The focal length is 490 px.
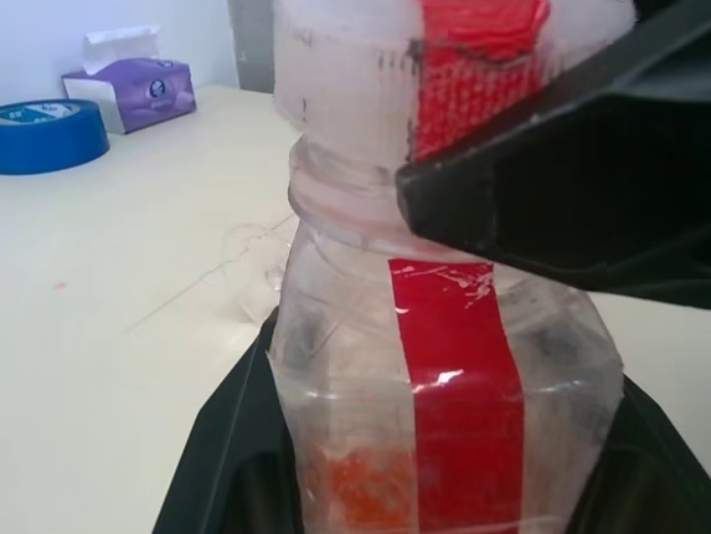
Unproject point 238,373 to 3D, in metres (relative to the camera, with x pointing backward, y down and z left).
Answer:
(-0.069, 0.015, 0.016)

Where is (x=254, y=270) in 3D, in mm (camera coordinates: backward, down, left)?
(-329, 2, 66)

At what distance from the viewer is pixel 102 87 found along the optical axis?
21.92 inches

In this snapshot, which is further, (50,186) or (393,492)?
(50,186)

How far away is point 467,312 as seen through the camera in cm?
6.0

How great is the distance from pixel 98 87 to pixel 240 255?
359 mm

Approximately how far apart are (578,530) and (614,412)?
0.053 feet

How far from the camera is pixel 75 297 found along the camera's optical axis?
0.31 metres

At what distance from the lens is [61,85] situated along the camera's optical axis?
1.961ft

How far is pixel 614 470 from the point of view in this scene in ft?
0.20

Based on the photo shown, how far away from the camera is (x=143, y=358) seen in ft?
0.86

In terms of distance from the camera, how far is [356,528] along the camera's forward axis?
0.205 ft

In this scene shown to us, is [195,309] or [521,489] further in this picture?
[195,309]

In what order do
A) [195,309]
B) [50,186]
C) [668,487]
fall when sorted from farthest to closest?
[50,186] → [195,309] → [668,487]

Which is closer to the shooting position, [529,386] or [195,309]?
[529,386]

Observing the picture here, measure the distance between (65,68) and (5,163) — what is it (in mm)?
184

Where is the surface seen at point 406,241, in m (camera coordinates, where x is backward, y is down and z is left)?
(-0.059, -0.003, -0.006)

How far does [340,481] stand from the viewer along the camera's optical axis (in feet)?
0.20

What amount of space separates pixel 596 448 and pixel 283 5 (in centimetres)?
6.8

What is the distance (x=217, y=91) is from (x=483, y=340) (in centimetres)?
78.4

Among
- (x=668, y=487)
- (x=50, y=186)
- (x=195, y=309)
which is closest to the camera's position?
(x=668, y=487)

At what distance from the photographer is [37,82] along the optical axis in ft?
1.89

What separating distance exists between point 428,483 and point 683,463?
31mm
